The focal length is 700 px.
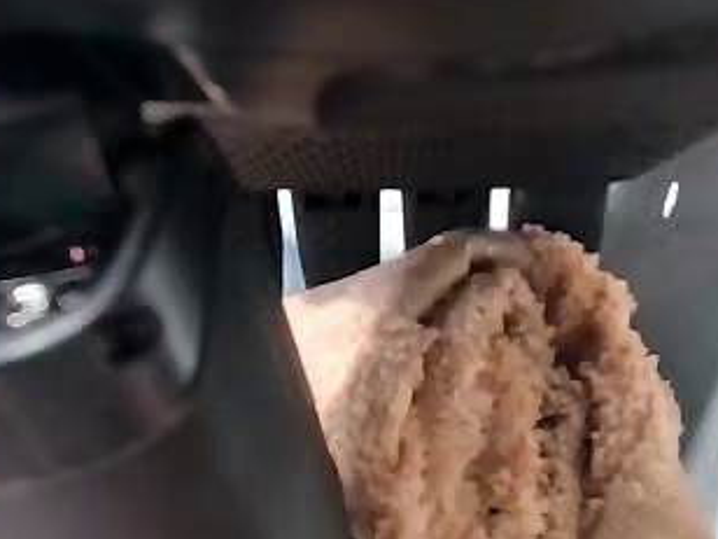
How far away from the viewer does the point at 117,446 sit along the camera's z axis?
63 mm

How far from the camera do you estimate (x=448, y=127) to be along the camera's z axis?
0.07 m

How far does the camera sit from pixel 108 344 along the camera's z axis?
5.8 cm

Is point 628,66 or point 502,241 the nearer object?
point 628,66

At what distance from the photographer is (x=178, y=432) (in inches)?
2.55

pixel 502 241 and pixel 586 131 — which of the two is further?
pixel 502 241

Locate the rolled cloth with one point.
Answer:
(509,456)

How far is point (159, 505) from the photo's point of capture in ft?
0.22

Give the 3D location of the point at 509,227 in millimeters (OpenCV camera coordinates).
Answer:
(20, -6, 97)

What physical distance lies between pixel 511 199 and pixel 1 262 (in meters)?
0.06

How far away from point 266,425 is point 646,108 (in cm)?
4.7

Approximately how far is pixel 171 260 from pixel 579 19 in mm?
38

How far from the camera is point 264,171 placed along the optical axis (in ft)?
0.27

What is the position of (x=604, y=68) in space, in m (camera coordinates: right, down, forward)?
(0.020, -0.016, 0.059)

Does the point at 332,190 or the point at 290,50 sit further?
the point at 332,190

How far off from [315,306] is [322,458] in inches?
0.86

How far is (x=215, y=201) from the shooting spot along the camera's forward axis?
0.229 feet

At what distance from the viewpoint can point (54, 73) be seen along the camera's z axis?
0.06m
